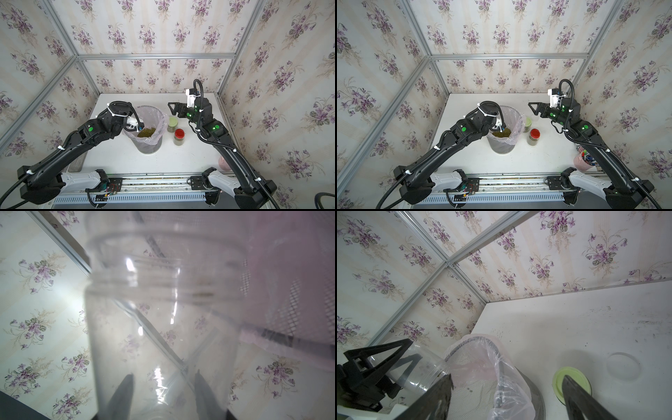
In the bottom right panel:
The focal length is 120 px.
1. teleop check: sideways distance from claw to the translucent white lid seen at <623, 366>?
Right: 32.3 centimetres
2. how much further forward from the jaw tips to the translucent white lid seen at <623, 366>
About 17.0 centimetres
